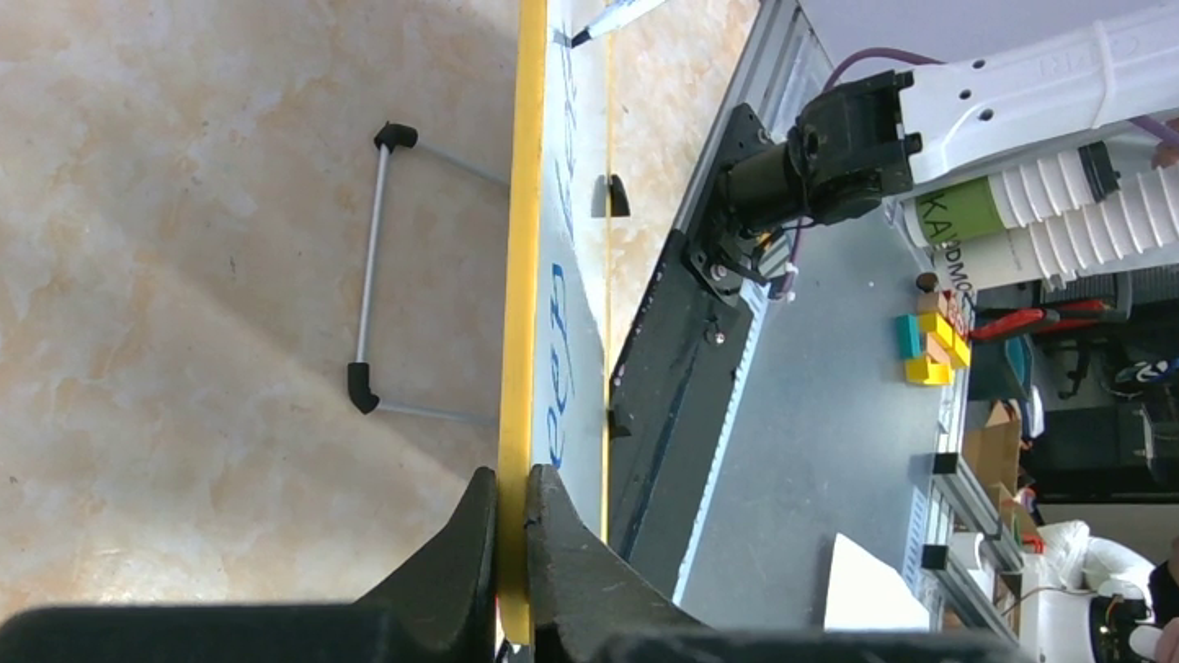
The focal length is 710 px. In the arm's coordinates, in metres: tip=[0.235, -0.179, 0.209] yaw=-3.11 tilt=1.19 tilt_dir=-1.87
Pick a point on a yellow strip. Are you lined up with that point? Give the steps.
Yellow strip: at (526, 172)
Going straight down, the gripper lands at: (225, 509)
Gap right in the image ≈ -0.004 m
Gap up in the image ≈ 0.066 m
Image right, in the arm's axes = (cos(yaw), sin(yaw)) = (cos(-3.11), sin(-3.11)) = (-1.000, -0.032)
Image up, in the arm's axes = (-sin(yaw), cos(yaw)) = (0.032, -1.000)
Move = gap right × image right + gap up × image up = -0.004 × (-1.000, -0.032) + 0.066 × (0.032, -1.000) = (0.006, -0.066) m
New position = tip + move = (0.235, -0.179) + (0.006, -0.066) = (0.241, -0.245) m
Distance to move = √(0.006² + (-0.066)²) = 0.066 m
Lined up (within 0.02 m)? 0.066 ≥ 0.02, so no
